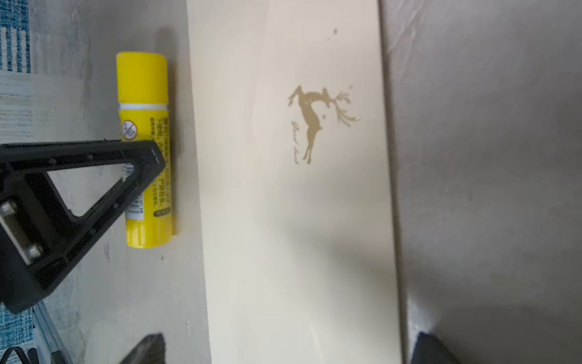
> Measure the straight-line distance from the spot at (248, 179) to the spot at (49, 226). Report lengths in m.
0.097 m
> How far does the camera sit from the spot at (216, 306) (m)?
0.179 m
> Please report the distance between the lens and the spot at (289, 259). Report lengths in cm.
13.6 cm
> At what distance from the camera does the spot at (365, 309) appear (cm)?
11.2 cm
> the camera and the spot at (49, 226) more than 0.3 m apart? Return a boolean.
false
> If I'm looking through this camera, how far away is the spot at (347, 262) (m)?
0.115 m
